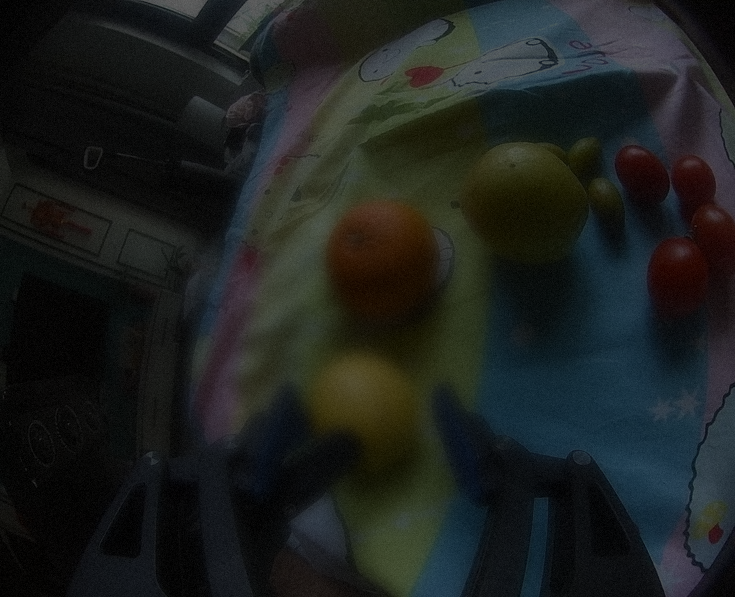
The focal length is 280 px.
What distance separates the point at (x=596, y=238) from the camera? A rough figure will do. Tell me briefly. Somewhere near 4 inches.
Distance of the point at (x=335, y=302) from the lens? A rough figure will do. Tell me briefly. Somewhere near 7 inches.
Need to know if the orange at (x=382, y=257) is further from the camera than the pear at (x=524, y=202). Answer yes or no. Yes.
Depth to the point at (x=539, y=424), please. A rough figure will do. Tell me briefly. Estimated at 4 inches.
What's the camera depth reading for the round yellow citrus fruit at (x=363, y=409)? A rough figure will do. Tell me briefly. The round yellow citrus fruit at (x=363, y=409) sits about 4 inches away.
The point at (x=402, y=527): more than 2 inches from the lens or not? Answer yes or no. Yes.
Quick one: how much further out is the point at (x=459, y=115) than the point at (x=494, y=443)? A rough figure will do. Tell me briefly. by 3 inches
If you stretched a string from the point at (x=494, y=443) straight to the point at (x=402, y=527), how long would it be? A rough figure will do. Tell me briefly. Around 3 inches.
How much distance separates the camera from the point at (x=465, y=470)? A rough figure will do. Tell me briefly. That's 3 inches.
